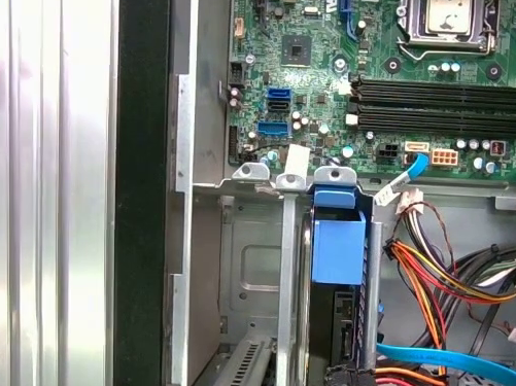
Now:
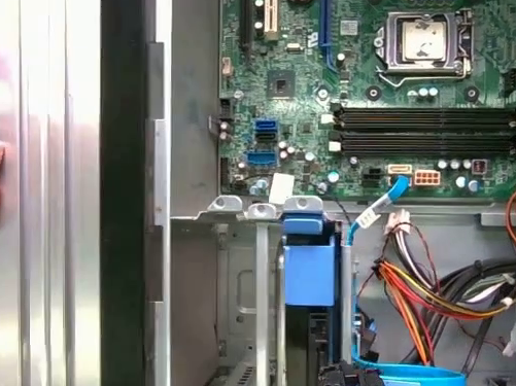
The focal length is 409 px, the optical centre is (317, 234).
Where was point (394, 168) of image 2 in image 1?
[411, 145]
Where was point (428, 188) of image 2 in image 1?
[444, 168]
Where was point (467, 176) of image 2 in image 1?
[484, 157]
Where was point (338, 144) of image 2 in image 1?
[355, 117]
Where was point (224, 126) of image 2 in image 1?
[234, 92]
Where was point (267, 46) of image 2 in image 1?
[283, 9]
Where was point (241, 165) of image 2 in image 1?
[251, 134]
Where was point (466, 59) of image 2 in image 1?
[490, 34]
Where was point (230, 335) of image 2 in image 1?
[232, 311]
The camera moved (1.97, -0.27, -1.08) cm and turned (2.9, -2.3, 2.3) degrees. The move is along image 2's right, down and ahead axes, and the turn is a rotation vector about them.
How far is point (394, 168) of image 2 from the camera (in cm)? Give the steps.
Same point in image 1: (411, 145)
Lens distortion: small
Without the rotation = (411, 145) rotated by (-2.9, 2.3, -2.3) degrees = (424, 162)
Disparity in x = 424 - 394 = 30 px
Pixels from centre = 424 - 317 = 107 px
Depth = (focal length * move right - pixels from centre * move ahead) / disparity = (409 * 1.97 - 107 * (-1.08)) / 30 = (805.73 - (-115.56)) / 30 = 921.29 / 30 = 30.7 cm
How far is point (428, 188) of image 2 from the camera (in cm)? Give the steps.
Same point in image 1: (444, 168)
Lens distortion: small
Without the rotation = (444, 168) rotated by (-2.9, 2.3, -2.3) degrees = (459, 183)
Disparity in x = 459 - 428 = 31 px
Pixels from centre = 459 - 317 = 142 px
Depth = (focal length * move right - pixels from centre * move ahead) / disparity = (409 * 1.97 - 142 * (-1.08)) / 31 = (805.73 - (-153.36)) / 31 = 959.09 / 31 = 30.9 cm
